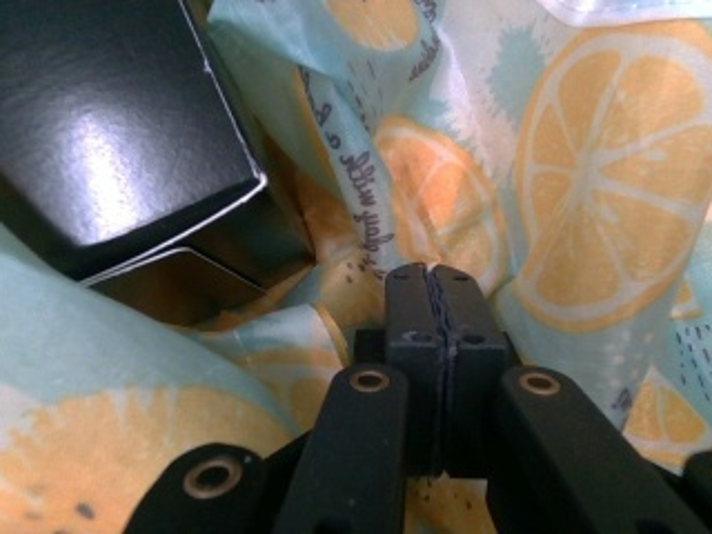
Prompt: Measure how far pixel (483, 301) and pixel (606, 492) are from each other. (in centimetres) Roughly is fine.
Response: 4 centimetres

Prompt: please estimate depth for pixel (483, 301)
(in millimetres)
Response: 83 millimetres

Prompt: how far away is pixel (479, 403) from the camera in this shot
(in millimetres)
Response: 72 millimetres

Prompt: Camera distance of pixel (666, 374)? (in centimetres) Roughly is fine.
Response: 9 centimetres

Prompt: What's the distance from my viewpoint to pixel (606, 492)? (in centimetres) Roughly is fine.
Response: 5 centimetres

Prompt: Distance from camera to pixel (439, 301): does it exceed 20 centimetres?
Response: no

